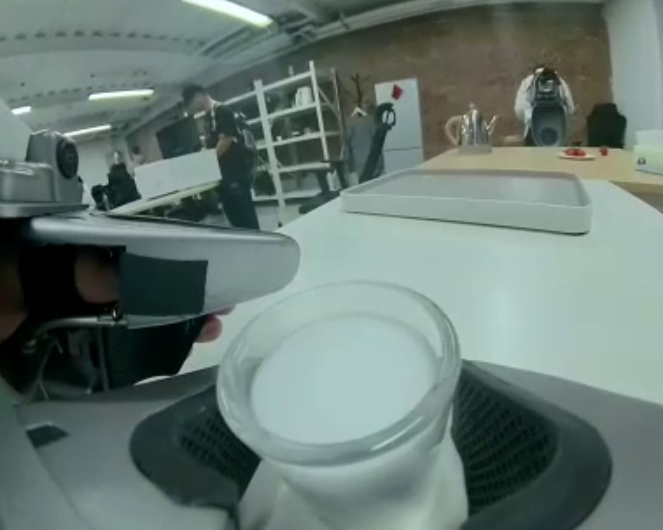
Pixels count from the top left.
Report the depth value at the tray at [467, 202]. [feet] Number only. 1.0
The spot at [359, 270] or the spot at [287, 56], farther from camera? spot at [287, 56]
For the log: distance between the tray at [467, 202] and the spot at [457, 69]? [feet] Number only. 12.0
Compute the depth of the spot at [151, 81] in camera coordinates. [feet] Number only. 13.2
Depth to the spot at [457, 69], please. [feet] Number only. 8.6
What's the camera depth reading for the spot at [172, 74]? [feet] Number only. 13.1
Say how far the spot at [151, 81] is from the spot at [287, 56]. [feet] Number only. 9.5
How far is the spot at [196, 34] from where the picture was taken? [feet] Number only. 9.3
